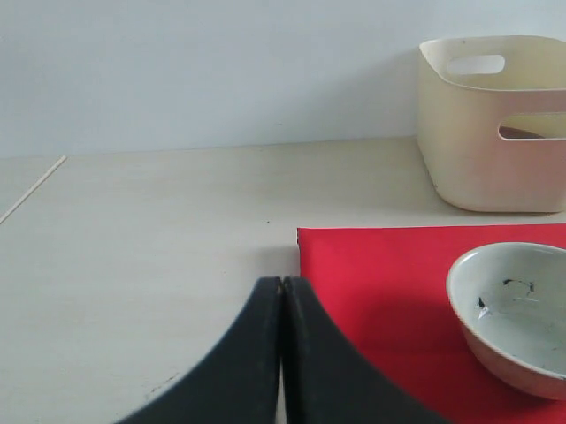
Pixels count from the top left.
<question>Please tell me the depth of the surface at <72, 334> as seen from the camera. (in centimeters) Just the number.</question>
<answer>37.3</answer>
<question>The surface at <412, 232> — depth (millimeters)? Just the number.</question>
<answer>436</answer>
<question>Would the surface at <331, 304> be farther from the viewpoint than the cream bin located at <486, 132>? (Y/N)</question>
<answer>N</answer>
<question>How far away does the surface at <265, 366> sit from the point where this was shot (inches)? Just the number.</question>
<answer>2.9</answer>
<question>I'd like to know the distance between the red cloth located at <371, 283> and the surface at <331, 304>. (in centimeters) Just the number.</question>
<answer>4.4</answer>
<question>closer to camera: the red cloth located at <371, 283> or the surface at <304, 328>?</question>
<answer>surface at <304, 328></answer>
